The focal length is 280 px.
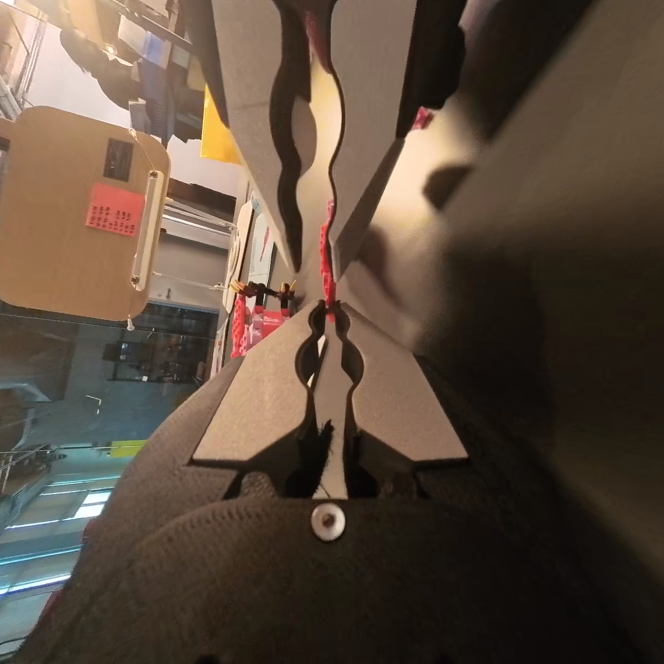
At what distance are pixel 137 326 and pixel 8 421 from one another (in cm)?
218.9

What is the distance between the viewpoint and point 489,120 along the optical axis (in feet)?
0.369

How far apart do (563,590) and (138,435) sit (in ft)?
19.406

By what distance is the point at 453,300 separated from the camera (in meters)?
0.114

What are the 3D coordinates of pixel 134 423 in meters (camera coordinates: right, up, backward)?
(-3.277, -1.519, -4.627)

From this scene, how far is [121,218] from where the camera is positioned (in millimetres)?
498

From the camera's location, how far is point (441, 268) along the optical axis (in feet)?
0.400

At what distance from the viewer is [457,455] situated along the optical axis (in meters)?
0.066

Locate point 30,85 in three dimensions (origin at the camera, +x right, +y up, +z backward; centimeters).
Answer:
(-396.8, 324.8, -366.7)

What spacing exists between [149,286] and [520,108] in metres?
0.577

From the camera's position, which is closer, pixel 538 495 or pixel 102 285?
pixel 538 495

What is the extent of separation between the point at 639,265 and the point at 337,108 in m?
0.264

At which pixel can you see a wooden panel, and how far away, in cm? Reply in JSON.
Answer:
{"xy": [72, 215], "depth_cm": 48.1}

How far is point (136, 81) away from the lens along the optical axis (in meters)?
1.997

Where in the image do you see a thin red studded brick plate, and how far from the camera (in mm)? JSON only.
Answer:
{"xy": [325, 258], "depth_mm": 134}

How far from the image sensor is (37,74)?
372.4 centimetres

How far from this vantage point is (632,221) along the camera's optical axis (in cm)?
7.2

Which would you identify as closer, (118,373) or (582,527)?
(582,527)

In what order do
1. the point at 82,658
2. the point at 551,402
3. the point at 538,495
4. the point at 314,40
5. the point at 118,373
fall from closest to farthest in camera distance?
the point at 82,658 → the point at 538,495 → the point at 551,402 → the point at 314,40 → the point at 118,373
